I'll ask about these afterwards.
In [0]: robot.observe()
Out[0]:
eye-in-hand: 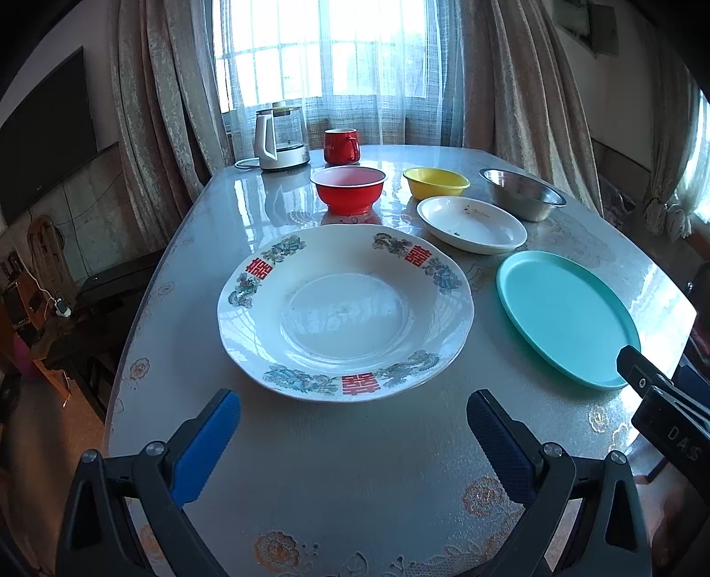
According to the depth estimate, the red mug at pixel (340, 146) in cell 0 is 0.558 m from the camera.
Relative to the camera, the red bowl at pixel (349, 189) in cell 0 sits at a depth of 0.332 m.
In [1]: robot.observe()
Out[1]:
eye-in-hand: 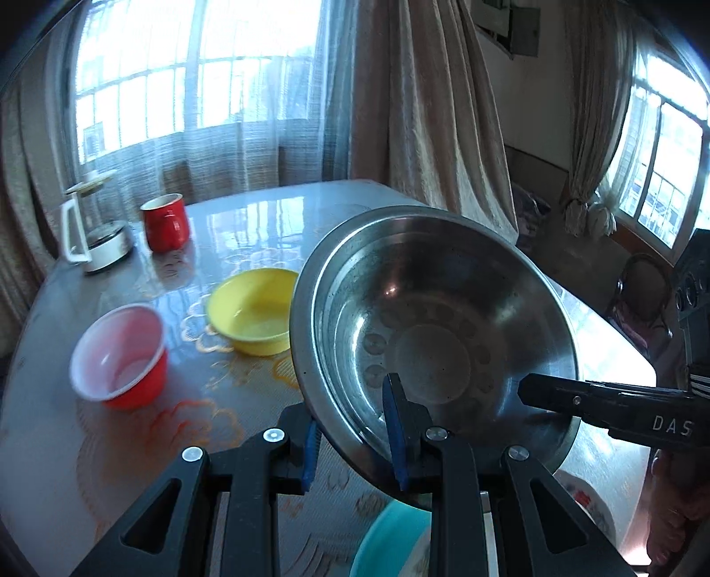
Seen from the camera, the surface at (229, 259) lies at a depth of 0.380 m.
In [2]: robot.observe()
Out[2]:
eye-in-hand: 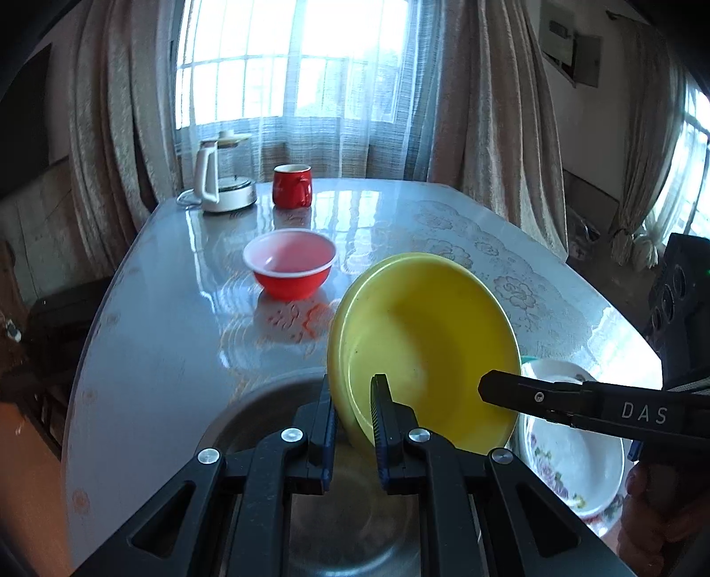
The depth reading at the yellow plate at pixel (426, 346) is 0.158 m.
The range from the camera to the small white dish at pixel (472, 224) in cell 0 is 0.354 m.
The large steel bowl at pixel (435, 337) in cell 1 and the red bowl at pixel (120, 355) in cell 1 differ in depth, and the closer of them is the large steel bowl.
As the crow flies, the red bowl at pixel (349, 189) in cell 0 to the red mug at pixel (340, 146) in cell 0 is 0.320 m.
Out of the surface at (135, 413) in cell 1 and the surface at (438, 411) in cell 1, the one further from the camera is the surface at (135, 413) in cell 1.
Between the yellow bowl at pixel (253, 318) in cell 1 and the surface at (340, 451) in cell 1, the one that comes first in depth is the surface at (340, 451) in cell 1.
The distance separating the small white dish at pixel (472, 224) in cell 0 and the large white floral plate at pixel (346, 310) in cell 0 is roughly 0.252 m.
